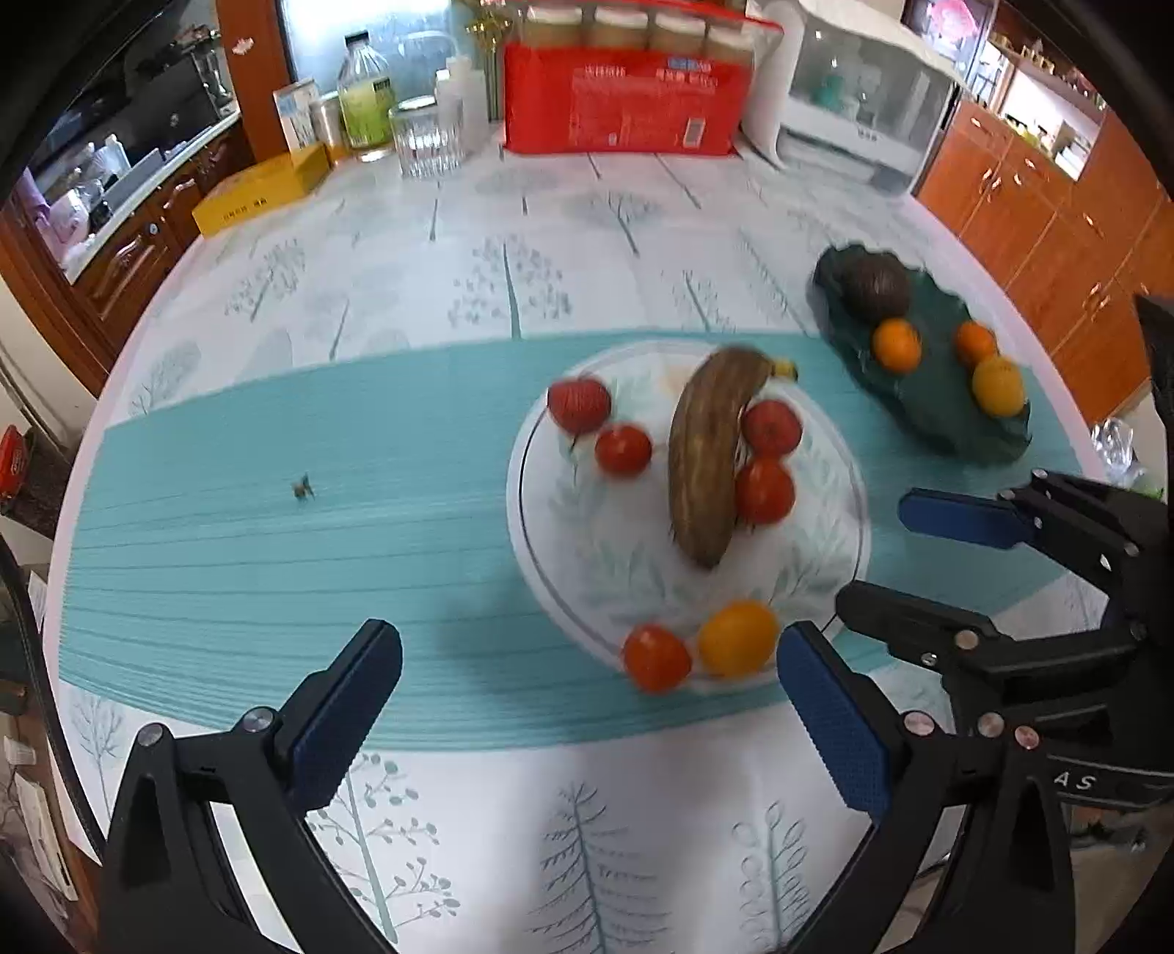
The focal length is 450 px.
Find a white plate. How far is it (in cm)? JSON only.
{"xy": [601, 561], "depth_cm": 20.9}
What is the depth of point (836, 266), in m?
0.295
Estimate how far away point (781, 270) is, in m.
0.324
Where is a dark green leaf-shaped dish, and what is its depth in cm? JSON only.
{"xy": [931, 398], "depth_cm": 26.3}
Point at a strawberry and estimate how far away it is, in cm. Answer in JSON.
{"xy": [577, 402], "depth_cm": 21.8}
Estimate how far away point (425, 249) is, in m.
0.313
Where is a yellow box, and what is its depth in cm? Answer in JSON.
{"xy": [287, 177], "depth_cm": 34.5}
